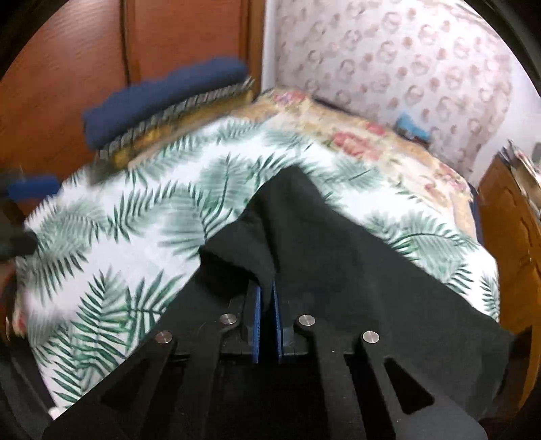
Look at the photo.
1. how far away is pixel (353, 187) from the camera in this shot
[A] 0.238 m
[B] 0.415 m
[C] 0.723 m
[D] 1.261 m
A
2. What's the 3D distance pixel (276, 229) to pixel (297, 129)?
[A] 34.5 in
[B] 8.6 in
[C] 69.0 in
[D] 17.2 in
A
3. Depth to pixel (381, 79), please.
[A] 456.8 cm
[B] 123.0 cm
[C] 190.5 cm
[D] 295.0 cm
B
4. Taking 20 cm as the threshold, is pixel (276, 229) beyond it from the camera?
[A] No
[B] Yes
A
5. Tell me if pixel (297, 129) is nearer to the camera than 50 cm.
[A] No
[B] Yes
A
